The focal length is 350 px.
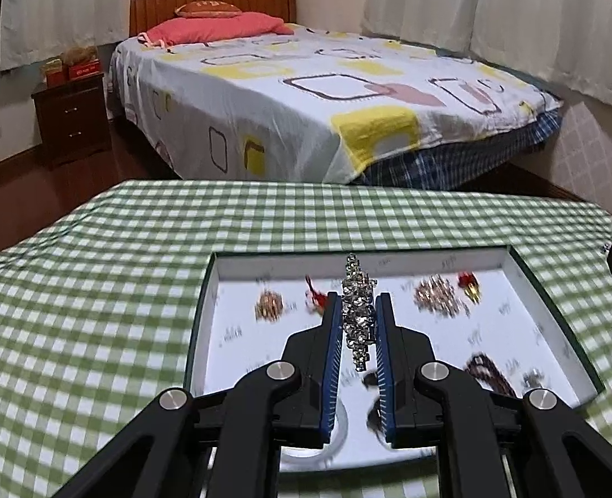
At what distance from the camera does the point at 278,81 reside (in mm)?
756

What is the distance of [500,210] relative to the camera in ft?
1.67

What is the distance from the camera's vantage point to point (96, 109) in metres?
1.66

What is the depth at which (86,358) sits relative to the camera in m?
0.27

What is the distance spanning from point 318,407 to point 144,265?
36.4 cm

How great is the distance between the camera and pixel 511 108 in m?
1.02

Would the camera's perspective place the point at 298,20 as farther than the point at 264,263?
Yes

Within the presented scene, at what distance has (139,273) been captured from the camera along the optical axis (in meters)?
0.36

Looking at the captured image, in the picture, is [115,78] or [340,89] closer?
[340,89]

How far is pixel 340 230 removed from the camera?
46.0 cm

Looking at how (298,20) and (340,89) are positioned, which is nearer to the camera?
(340,89)

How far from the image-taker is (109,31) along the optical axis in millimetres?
1621

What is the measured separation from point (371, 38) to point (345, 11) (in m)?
0.41

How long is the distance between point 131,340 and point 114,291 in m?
0.07

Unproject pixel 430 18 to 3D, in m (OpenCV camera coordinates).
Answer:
(0.649, -1.266, 1.522)

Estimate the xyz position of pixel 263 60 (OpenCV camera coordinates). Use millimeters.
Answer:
(-159, -610, 1024)

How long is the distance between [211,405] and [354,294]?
0.07 meters
